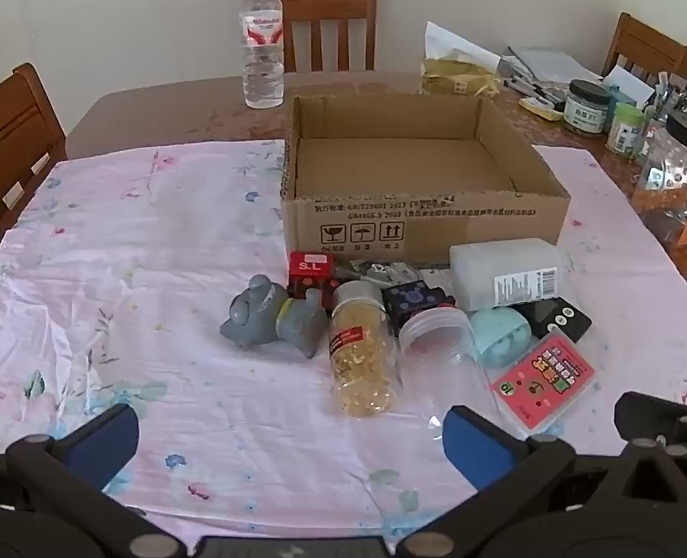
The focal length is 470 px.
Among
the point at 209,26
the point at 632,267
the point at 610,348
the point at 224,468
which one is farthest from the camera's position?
the point at 209,26

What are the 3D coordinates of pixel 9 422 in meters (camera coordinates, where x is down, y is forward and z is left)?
(0.108, 0.274, 0.249)

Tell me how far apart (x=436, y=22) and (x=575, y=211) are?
113.4 centimetres

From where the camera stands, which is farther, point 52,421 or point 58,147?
point 58,147

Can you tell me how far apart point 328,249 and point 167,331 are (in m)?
0.148

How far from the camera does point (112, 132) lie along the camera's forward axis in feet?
2.079

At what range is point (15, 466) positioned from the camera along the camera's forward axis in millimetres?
68

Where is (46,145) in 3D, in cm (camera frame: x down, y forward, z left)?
(-22.4, 62.3, 47.3)

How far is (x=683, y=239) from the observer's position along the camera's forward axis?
17.60 inches

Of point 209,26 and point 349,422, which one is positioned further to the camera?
point 209,26

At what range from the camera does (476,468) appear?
115 mm

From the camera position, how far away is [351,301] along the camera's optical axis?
33.2cm

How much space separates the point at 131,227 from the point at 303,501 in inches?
12.91

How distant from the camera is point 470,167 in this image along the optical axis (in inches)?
20.85

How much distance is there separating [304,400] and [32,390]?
8.48 inches

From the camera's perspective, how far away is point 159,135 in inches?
24.25

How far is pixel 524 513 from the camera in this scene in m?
0.069
